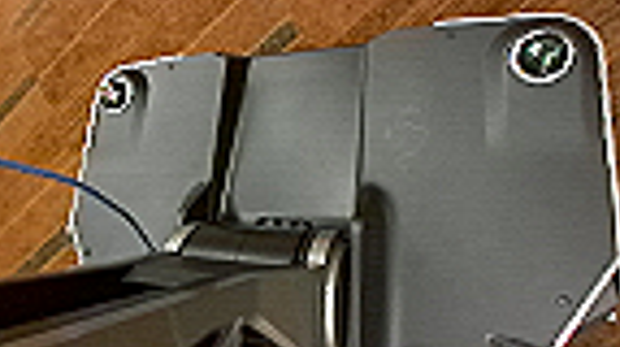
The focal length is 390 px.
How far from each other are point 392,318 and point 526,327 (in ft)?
0.39

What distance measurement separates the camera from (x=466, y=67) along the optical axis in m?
0.42

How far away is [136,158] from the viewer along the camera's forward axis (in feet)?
1.75

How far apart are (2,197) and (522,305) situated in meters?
1.20

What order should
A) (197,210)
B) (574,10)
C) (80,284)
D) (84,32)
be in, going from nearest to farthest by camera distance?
(80,284)
(197,210)
(574,10)
(84,32)

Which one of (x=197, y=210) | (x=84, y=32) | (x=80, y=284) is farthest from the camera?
(x=84, y=32)

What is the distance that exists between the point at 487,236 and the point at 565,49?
0.640ft

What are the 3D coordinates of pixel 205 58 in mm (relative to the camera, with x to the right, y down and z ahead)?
(-142, -157, 532)

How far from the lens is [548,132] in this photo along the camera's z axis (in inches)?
14.99

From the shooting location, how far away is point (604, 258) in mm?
351

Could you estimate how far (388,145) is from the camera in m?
0.42

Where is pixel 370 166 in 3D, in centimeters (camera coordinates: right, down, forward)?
(6.5, -0.7, 42.3)

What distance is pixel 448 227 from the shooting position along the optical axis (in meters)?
0.39

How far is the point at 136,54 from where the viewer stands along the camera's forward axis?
90.5 cm

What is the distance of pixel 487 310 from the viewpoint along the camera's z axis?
1.220 feet

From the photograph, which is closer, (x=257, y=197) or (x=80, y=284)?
(x=80, y=284)

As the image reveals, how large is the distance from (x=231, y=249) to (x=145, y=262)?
8.2cm

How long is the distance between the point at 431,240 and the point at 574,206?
13.1cm

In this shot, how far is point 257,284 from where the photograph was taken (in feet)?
0.82

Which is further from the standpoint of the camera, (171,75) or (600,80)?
(171,75)

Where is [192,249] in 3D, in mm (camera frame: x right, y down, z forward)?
(-106, 69, 354)

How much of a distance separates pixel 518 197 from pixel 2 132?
120.4 centimetres

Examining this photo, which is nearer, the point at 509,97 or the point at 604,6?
the point at 509,97
